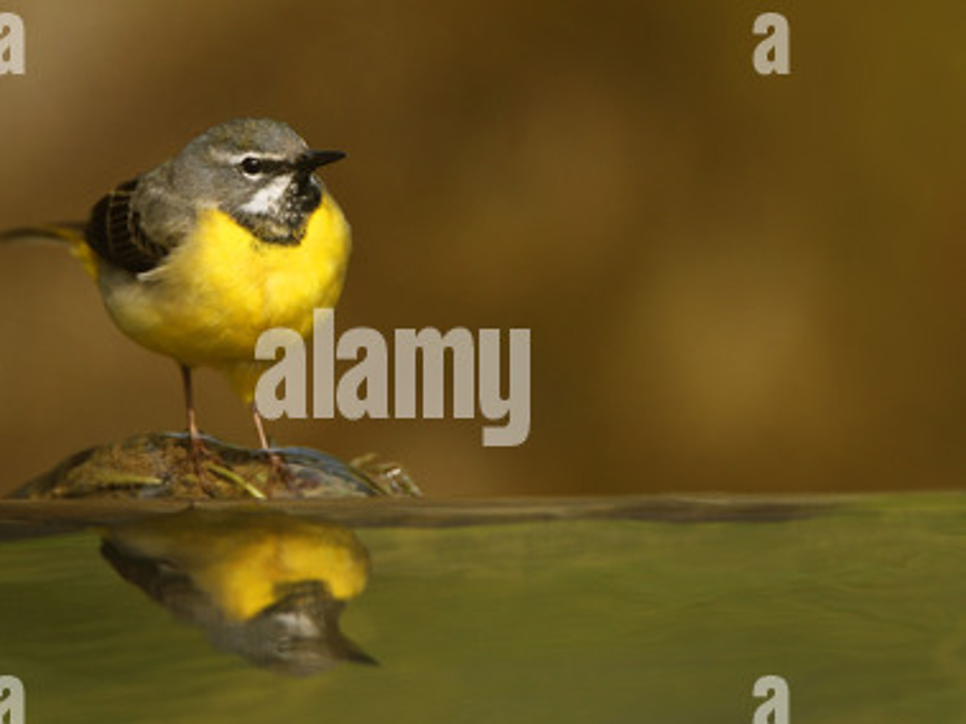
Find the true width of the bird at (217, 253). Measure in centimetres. 6.5 centimetres.
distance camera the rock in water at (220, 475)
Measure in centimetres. 67.2 centimetres.
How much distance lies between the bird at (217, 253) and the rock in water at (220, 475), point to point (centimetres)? 6.3 centimetres.
